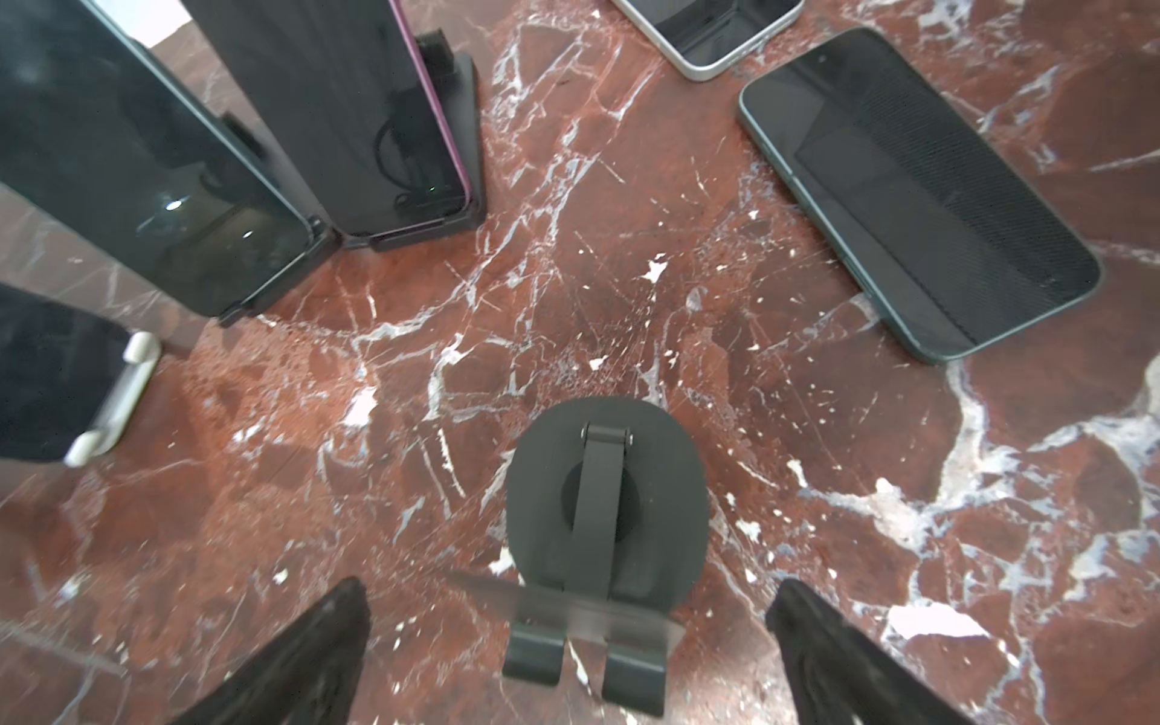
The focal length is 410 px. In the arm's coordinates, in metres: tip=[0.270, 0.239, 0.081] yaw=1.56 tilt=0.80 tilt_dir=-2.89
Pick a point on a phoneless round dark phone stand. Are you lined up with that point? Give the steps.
Phoneless round dark phone stand: pixel (606, 474)
Going straight down, the gripper lands at: (599, 563)
Offset right in the image ≈ 0.003 m
Offset up in the image ≈ 0.029 m
Image right, in the arm's axes = (cos(yaw), sin(yaw)) = (cos(1.56), sin(1.56)) = (0.011, 1.000)
Image up, in the arm's axes = (-sin(yaw), cos(yaw)) = (-1.000, 0.011)
Move = offset right · image right + offset up · image up = 0.003 · (0.011, 1.000) + 0.029 · (-1.000, 0.011) = (-0.029, 0.003) m
Target = tip + move = (0.270, 0.239) + (-0.029, 0.003) = (0.241, 0.242) m
Length of the move = √((-0.029)² + 0.003²) = 0.029 m
Lined up (within 0.02 m)? 0.029 ≥ 0.02, so no
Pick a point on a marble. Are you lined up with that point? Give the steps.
Marble: pixel (952, 494)
Going straight down, the gripper lands at: (599, 563)
Offset right in the image ≈ 0.126 m
Offset up in the image ≈ 0.021 m
Image right, in the arm's axes = (cos(yaw), sin(yaw)) = (cos(1.56), sin(1.56)) = (0.011, 1.000)
Image up, in the arm's axes = (-sin(yaw), cos(yaw)) = (-1.000, 0.011)
Move = offset right · image right + offset up · image up = 0.126 · (0.011, 1.000) + 0.021 · (-1.000, 0.011) = (-0.020, 0.126) m
Target = tip + move = (0.270, 0.239) + (-0.020, 0.126) = (0.250, 0.365) m
Length of the move = √((-0.020)² + 0.126²) = 0.128 m
Lined up (within 0.02 m)? 0.128 ≥ 0.02, so no
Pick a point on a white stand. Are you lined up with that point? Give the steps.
White stand: pixel (98, 439)
Going straight down, the gripper lands at: (599, 563)
Offset right in the image ≈ -0.261 m
Offset up in the image ≈ 0.050 m
Image right, in the arm's axes = (cos(yaw), sin(yaw)) = (cos(1.56), sin(1.56)) = (0.011, 1.000)
Image up, in the arm's axes = (-sin(yaw), cos(yaw)) = (-1.000, 0.011)
Move = offset right · image right + offset up · image up = -0.261 · (0.011, 1.000) + 0.050 · (-1.000, 0.011) = (-0.053, -0.260) m
Target = tip + move = (0.270, 0.239) + (-0.053, -0.260) = (0.217, -0.021) m
Length of the move = √((-0.053)² + (-0.260)²) = 0.265 m
Lined up (within 0.02 m)? 0.265 ≥ 0.02, so no
